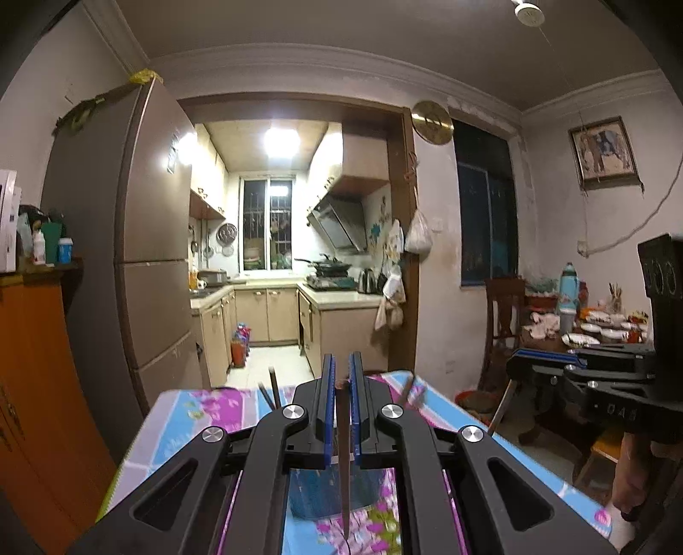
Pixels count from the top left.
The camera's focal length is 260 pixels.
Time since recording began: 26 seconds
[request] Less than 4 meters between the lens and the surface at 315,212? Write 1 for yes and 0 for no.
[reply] 1
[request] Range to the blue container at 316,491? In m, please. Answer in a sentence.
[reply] Looking through the camera, the blue container at 316,491 is about 0.27 meters away.
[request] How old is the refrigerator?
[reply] The photo can't show how old the refrigerator is.
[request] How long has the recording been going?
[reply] The recording has been going for 26 seconds.
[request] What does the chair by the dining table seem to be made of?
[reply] Dark brown wood
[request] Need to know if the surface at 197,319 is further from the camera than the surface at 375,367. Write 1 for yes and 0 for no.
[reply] 0
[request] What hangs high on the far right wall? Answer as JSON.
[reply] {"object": "framed picture"}
